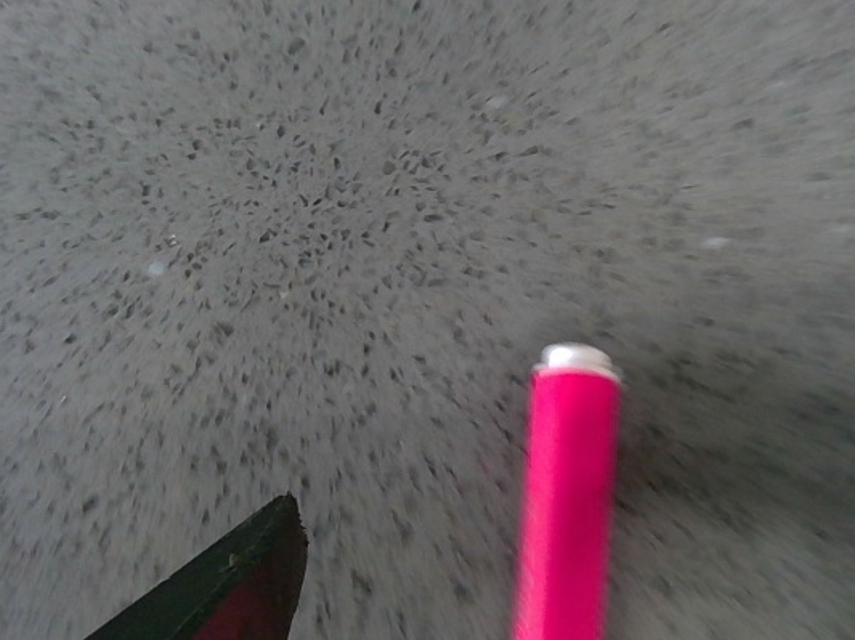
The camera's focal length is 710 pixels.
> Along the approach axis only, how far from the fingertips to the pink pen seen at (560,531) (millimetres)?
19 millimetres in the pointing direction.
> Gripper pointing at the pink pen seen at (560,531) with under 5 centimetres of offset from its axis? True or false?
True.
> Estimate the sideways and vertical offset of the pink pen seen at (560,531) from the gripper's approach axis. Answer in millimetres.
Go 2 millimetres to the left and 22 millimetres down.
